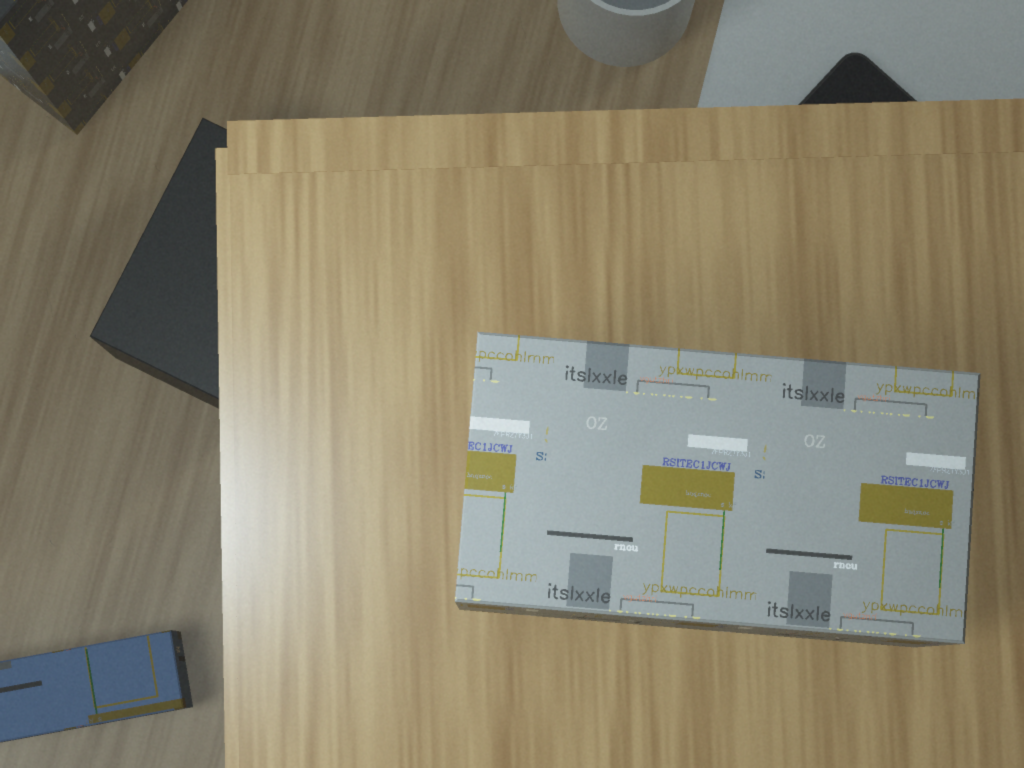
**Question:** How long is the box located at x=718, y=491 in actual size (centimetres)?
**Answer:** 13.0 cm

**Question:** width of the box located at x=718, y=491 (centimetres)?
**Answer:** 7.3 cm

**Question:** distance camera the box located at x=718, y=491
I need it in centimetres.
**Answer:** 60.9 cm

